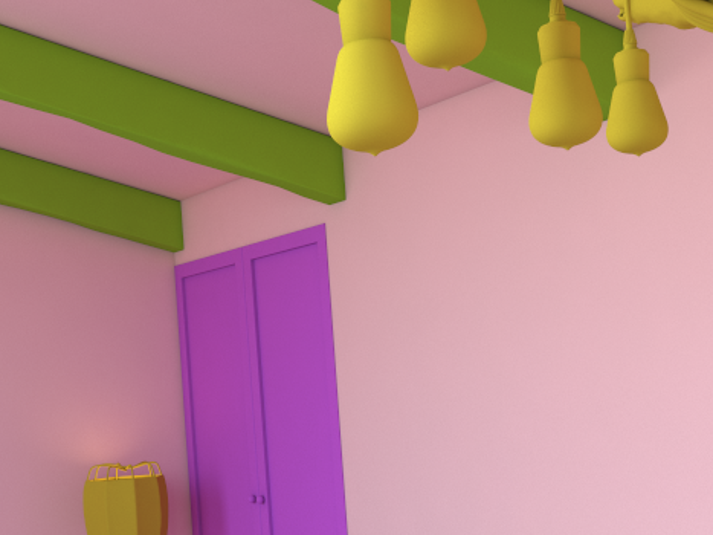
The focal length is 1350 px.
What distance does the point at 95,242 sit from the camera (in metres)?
7.56

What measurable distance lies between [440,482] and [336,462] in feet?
2.65

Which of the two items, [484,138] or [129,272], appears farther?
[129,272]

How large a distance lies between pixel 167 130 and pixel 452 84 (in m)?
1.25

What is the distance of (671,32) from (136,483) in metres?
3.73

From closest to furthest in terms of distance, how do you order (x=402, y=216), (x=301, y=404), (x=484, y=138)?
(x=484, y=138) < (x=402, y=216) < (x=301, y=404)

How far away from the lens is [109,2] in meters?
5.10

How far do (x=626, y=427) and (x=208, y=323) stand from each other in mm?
3267

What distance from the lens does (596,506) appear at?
488 centimetres

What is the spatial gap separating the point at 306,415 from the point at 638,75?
4.46 metres

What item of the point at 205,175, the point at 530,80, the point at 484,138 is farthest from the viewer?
the point at 205,175

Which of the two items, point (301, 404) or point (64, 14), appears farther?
point (301, 404)

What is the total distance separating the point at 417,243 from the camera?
578 centimetres

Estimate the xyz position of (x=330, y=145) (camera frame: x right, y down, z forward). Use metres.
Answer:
(-0.12, -0.55, 6.24)

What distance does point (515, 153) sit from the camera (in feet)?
17.2

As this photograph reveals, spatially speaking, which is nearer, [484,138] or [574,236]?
[574,236]

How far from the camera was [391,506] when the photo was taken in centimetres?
596

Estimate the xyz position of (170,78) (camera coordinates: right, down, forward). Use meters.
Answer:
(-0.80, -0.80, 5.80)

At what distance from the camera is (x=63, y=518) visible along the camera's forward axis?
7.25 metres

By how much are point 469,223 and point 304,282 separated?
1344 millimetres

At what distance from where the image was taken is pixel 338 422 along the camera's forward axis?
6.32 m

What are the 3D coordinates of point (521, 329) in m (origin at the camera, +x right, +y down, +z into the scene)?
(0.63, 0.24, 5.22)

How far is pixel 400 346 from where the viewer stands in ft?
19.3
